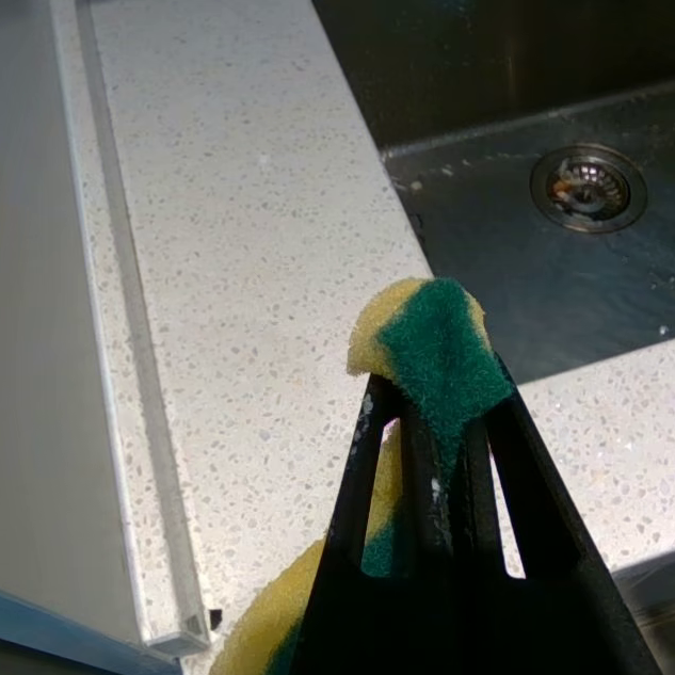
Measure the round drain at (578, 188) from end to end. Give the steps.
Physical span ≈ 11.3 cm
Edge pixels: (531, 188), (645, 188)
Apparent span = 645 − 531 = 114 px
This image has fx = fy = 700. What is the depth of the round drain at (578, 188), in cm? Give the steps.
Depth = focal length × physical span / apparent span = 700 × 11.3 / 114 = 69.4 cm
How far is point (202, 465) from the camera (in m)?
0.318
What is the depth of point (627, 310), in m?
0.608
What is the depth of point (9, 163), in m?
0.280
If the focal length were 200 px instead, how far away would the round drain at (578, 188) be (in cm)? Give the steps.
Depth = focal length × physical span / apparent span = 200 × 11.3 / 114 = 19.8 cm
